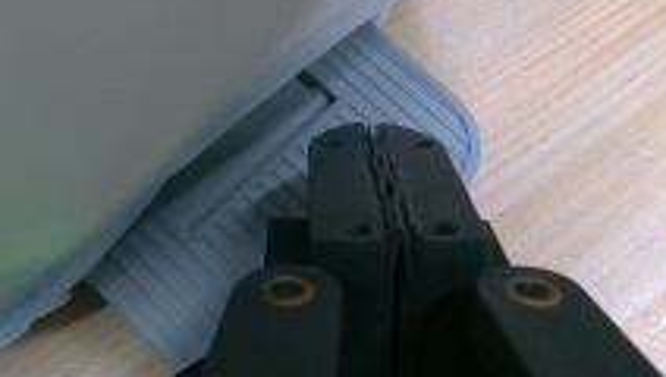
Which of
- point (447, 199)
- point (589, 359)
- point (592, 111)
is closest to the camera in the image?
point (589, 359)

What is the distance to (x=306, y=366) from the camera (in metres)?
0.061

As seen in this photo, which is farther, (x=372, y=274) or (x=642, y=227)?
(x=642, y=227)

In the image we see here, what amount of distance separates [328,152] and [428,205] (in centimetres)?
1.9

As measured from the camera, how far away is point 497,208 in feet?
0.424

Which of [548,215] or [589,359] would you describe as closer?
[589,359]

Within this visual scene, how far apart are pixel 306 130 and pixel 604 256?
0.059 meters

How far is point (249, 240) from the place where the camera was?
0.368ft

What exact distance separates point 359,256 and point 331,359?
18 millimetres

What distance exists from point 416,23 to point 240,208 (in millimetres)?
61

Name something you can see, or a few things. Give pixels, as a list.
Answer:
- grey ribbed pedal (256, 208)

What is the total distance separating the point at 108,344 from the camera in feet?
0.381

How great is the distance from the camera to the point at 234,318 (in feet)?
0.223

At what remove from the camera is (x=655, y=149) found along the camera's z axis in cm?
13.7

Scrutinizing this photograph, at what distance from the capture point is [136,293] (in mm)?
112

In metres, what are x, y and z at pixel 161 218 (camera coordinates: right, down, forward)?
(-0.030, 0.005, 0.118)

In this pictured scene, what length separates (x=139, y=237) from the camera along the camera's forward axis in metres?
0.117

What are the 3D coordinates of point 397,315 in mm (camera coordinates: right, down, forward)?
(7, 15, 81)
